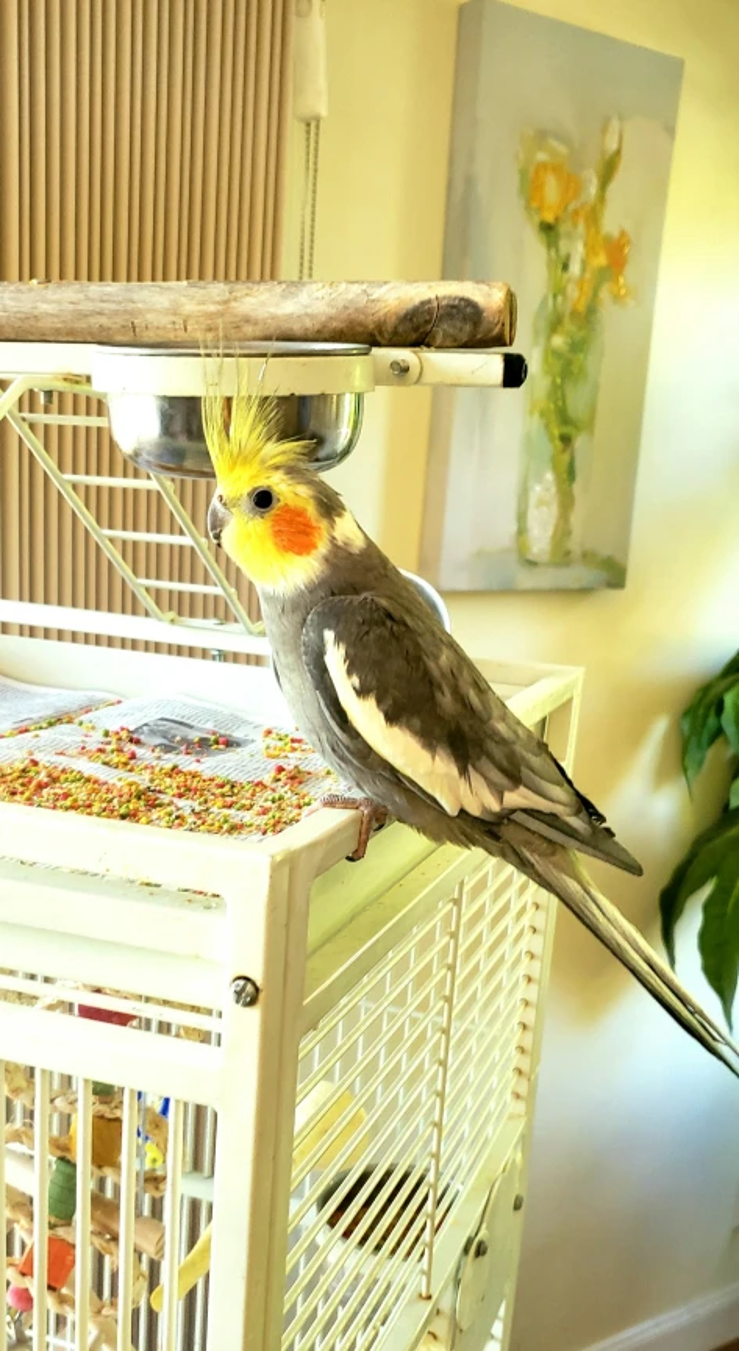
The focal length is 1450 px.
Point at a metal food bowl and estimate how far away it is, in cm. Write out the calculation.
Position in the image: (182, 417)
Edge pixels: (113, 427), (363, 399)
Apparent size = sqrt((363 - 113)^2 + (427 - 399)^2) = 252 px
Real size ≈ 11.5 cm
Depth = focal length * real size / apparent size = 1450 * 11.5 / 252 = 66.2 cm
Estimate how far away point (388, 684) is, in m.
0.637
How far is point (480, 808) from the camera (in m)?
0.654
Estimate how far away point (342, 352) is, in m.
0.630
